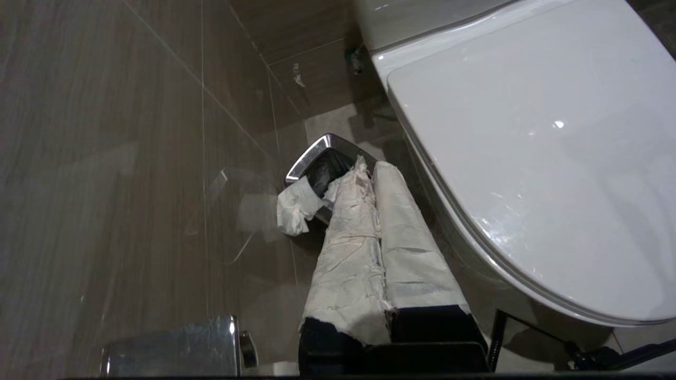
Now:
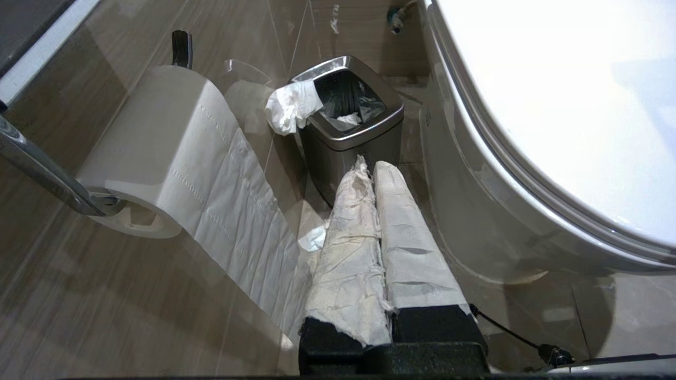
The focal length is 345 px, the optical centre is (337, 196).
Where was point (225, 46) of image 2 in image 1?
[237, 220]
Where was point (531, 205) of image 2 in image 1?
[521, 289]
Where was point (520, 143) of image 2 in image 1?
[500, 245]
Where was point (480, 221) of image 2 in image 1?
hidden
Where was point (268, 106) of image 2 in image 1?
[279, 220]
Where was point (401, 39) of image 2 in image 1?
[363, 70]
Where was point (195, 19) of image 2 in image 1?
[215, 234]
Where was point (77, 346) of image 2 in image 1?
out of view
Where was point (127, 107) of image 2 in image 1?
out of view
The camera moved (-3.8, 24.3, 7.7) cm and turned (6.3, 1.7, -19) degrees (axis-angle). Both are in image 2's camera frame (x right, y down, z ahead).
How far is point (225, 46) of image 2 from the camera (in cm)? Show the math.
In image 1: (237, 220)
Lens distortion: small
Corrected for the turn = (237, 220) rotated by (-6.3, -1.7, 19) degrees = (216, 222)
Shift in y = 222 − 46 = 176 px
Pixels from centre = 222 − 196 = 26 px
Depth = (focal length × move down − pixels from centre × move ahead) / shift = (345 × 24.3 − 26 × 7.7) / 176 = (8383.5 − 200.2) / 176 = 8183.3 / 176 = 46.5 cm
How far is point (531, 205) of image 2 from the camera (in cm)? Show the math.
In image 1: (521, 289)
Lens distortion: small
Corrected for the turn = (521, 289) rotated by (-6.3, -1.7, 19) degrees = (469, 385)
Shift in y = 385 − 205 = 180 px
Pixels from centre = 385 − 196 = 189 px
Depth = (focal length × move down − pixels from centre × move ahead) / shift = (345 × 24.3 − 189 × 7.7) / 180 = (8383.5 − 1455.3) / 180 = 6928.2 / 180 = 38.5 cm
